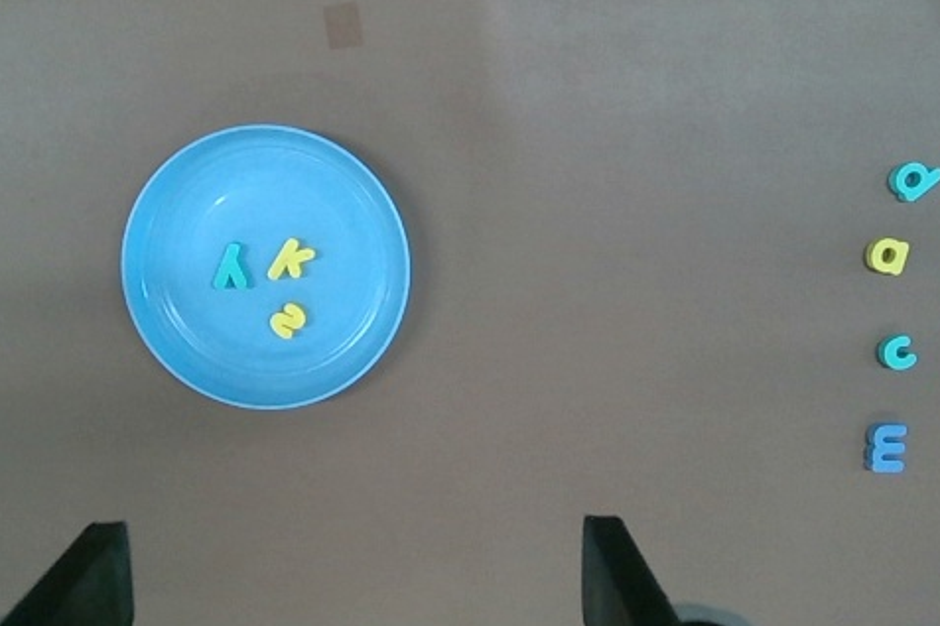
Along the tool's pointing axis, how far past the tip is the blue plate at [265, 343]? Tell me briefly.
Roughly 38.0cm ahead of the tips.
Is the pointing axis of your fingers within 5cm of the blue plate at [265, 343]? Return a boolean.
false
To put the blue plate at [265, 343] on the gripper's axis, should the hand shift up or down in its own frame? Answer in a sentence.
You'd move down.
